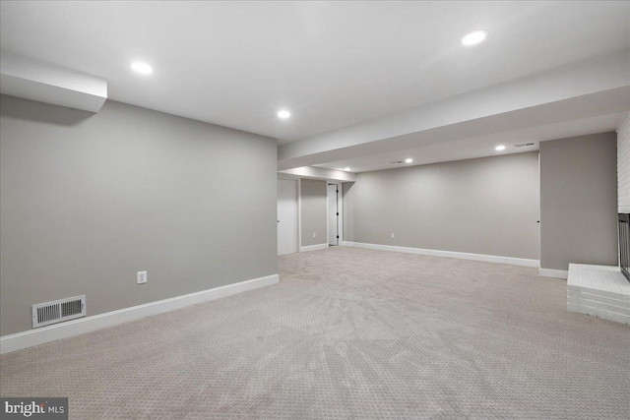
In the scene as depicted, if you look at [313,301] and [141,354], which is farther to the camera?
[313,301]

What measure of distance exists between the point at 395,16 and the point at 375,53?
43cm

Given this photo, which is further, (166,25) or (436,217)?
(436,217)

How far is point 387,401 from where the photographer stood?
181 cm

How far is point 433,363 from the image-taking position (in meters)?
2.23

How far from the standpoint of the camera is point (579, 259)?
15.1 ft

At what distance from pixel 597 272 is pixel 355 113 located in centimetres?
408

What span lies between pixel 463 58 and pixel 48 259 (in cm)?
421

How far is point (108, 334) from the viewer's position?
2789 millimetres

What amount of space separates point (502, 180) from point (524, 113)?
3.96 meters

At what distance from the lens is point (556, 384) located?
77.3 inches

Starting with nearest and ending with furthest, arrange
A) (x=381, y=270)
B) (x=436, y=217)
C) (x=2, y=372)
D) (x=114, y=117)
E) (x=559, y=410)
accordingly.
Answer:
(x=559, y=410) → (x=2, y=372) → (x=114, y=117) → (x=381, y=270) → (x=436, y=217)

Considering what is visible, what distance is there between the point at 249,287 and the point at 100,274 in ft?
6.31

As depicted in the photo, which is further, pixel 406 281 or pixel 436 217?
pixel 436 217

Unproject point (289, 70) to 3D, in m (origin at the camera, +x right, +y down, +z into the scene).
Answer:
(-0.22, -1.24, 2.43)

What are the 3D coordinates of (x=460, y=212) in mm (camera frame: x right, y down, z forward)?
(3587, 73, 6777)

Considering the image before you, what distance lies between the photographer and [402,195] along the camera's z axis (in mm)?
7848

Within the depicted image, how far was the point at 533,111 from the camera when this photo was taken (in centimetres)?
270

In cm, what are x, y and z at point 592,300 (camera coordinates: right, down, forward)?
(321, 105, 318)

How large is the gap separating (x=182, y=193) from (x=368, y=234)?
243 inches

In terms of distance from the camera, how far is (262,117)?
11.9 feet

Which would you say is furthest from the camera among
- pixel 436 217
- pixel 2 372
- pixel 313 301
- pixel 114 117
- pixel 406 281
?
pixel 436 217

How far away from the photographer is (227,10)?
5.56 ft
